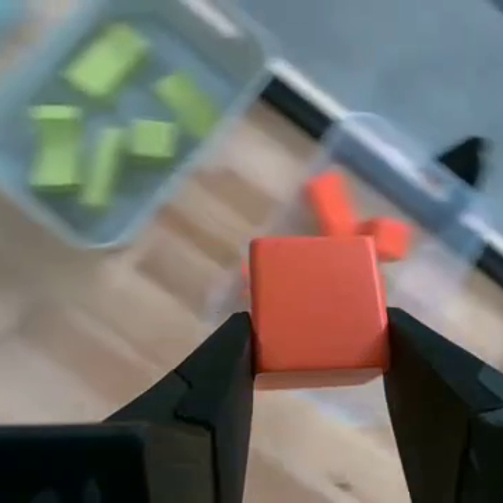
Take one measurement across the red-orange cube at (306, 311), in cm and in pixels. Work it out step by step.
True size ≈ 3.0 cm
Opposite edges: (250, 314), (386, 309)
Size in pixels = √((386 - 250)² + (314 - 309)²) = 136 px
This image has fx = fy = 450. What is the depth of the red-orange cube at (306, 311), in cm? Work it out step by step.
Depth = focal length · true size / size in pixels = 450 · 3.0 / 136 = 9.9 cm
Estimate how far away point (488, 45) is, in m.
1.510
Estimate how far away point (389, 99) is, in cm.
138.6
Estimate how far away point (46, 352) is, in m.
0.337
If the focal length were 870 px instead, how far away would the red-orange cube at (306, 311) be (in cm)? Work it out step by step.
Depth = focal length · true size / size in pixels = 870 · 3.0 / 136 = 19.2 cm
